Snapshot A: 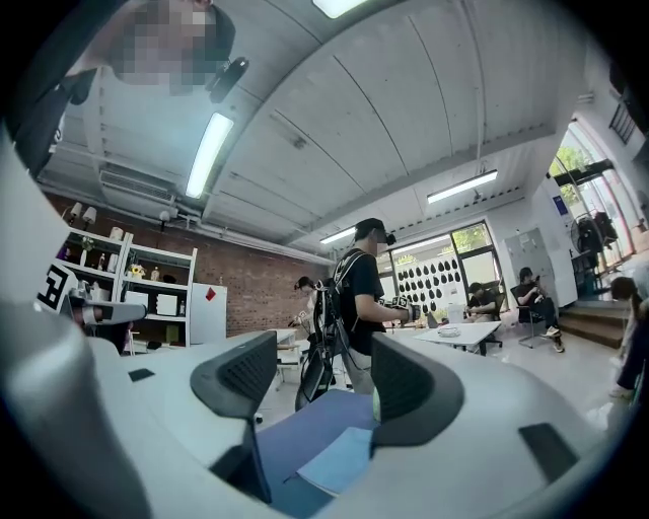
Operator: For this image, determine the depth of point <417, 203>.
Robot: about 2.89 m
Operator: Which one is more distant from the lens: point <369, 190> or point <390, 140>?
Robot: point <369, 190>
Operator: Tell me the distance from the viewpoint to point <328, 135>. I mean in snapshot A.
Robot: about 1.55 m
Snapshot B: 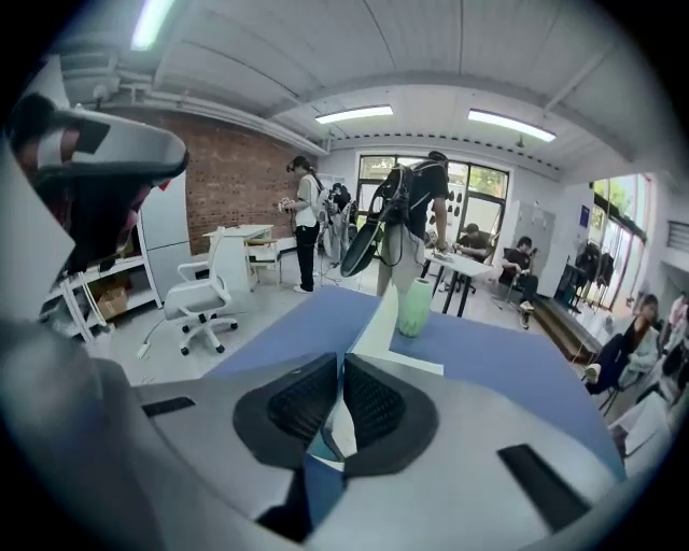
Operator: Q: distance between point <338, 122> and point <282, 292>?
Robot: about 3.66 m
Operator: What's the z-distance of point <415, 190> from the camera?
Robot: about 1.01 m
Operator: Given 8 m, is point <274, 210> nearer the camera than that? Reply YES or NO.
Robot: YES
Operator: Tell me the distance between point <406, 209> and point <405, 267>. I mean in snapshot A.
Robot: about 1.79 m
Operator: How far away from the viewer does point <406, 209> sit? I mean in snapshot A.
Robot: about 3.11 m
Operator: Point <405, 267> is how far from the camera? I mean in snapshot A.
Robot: about 4.13 m
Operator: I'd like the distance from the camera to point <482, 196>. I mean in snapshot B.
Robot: about 2.95 m
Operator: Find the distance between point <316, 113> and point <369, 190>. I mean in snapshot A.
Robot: about 1.57 m
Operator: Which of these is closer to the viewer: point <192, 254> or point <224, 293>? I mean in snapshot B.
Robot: point <224, 293>
